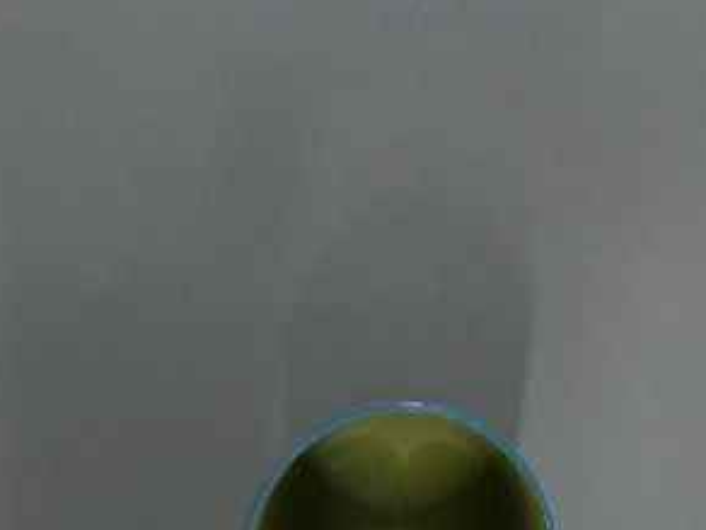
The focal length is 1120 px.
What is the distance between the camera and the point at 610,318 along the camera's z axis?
400 mm

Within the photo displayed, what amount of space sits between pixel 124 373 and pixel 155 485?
4.0cm

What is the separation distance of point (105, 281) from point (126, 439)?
5.6 cm

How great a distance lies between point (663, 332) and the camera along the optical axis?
40.0cm

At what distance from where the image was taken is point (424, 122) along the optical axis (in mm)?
407

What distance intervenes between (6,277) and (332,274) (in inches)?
4.47

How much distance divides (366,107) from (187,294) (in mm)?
93

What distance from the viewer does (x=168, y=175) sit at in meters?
0.406

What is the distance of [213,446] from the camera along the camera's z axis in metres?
0.398

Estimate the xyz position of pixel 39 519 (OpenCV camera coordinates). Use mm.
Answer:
(-107, 87, 396)

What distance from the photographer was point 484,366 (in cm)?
39.9

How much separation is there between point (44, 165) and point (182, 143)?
0.159ft

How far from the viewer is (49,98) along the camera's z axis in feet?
1.342

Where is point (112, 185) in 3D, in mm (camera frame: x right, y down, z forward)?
(-85, -28, 406)

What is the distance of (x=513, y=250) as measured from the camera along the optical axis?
403mm

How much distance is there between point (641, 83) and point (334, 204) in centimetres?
12.2

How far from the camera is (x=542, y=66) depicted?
16.09 inches

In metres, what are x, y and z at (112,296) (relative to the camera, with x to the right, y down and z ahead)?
(-0.084, 0.011, 0.403)
